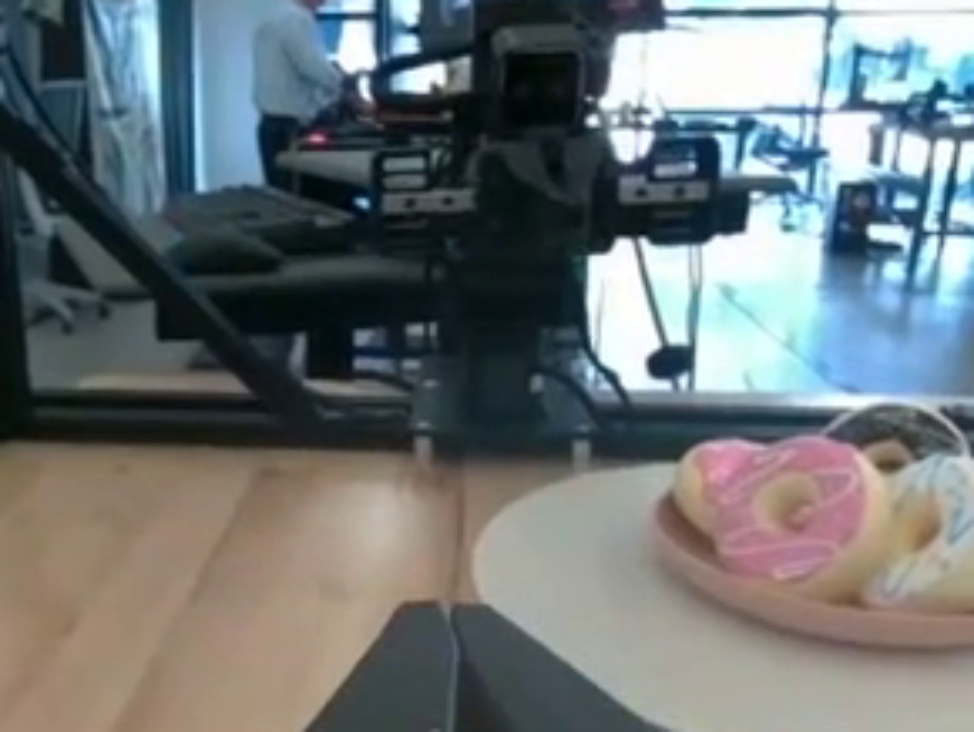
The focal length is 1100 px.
Let's figure out how wide the pink donut at 801,512 is.
8.2 cm
Find the real distance, not the image one, between the white donut at 955,498 and the pink donut at 801,512.
6.5 cm
